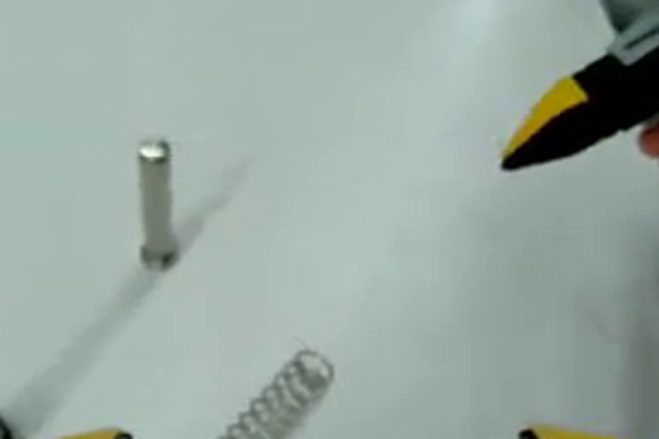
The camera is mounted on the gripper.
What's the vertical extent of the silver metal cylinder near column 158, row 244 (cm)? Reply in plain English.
It stands 5.7 cm high.
